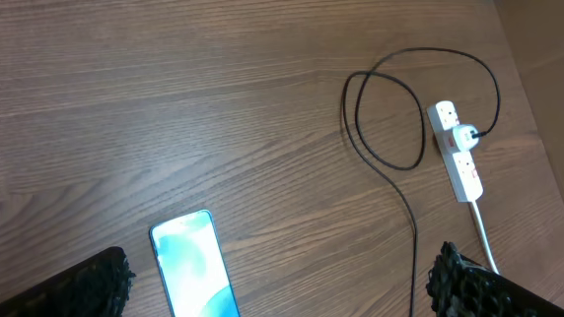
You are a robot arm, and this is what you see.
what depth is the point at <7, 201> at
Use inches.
13.3in.
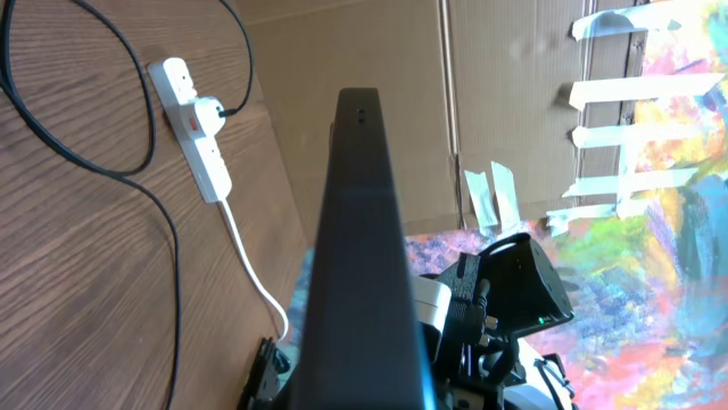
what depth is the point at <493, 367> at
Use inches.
11.4in.
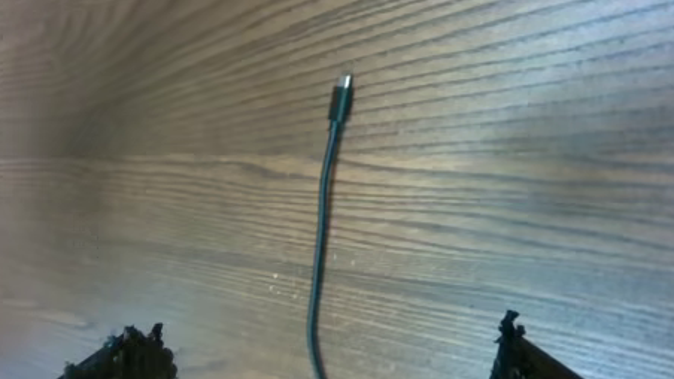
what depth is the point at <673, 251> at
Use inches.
8.5in.
